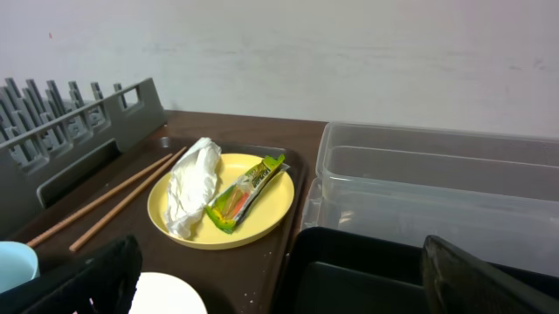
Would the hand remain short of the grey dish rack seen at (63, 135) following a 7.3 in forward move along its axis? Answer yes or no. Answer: Yes
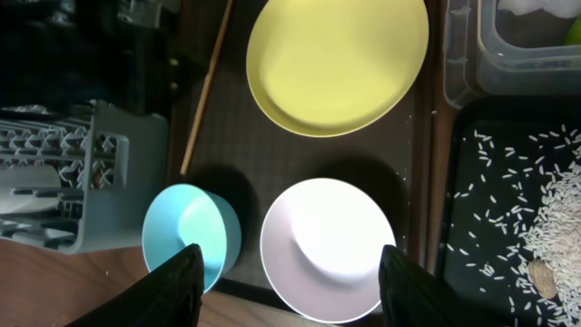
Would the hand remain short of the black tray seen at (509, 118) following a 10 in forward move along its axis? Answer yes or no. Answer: No
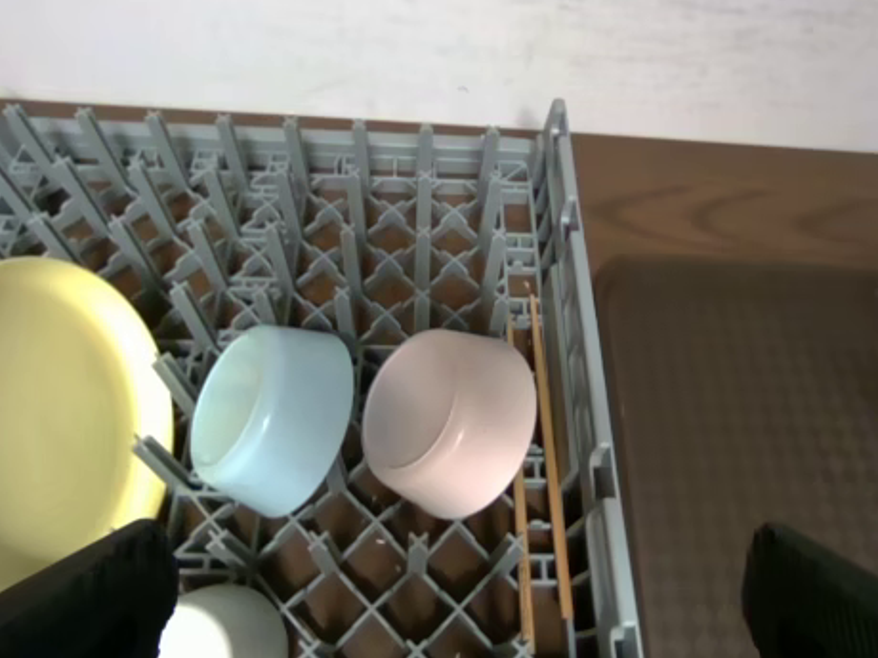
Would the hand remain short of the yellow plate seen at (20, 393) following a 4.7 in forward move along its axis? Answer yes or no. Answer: Yes
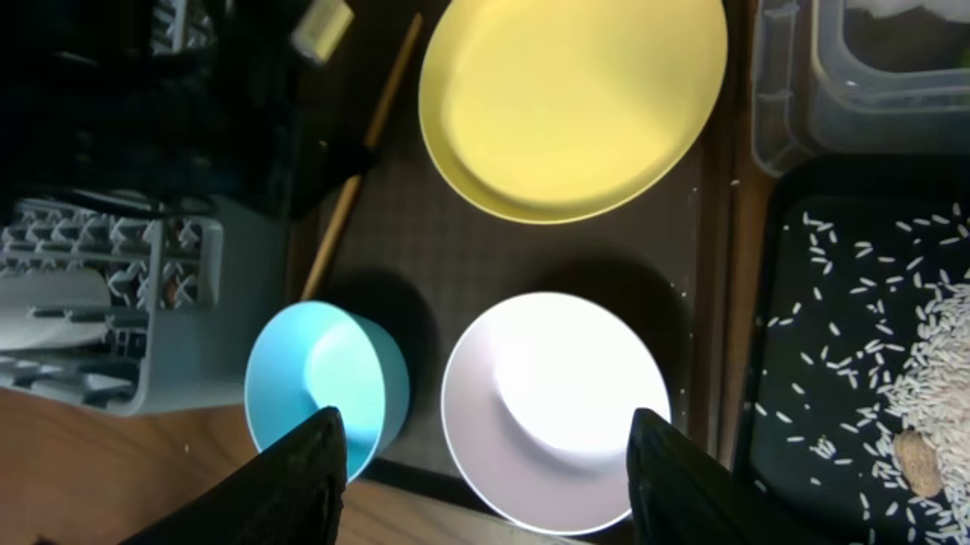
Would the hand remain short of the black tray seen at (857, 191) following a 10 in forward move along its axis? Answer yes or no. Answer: No
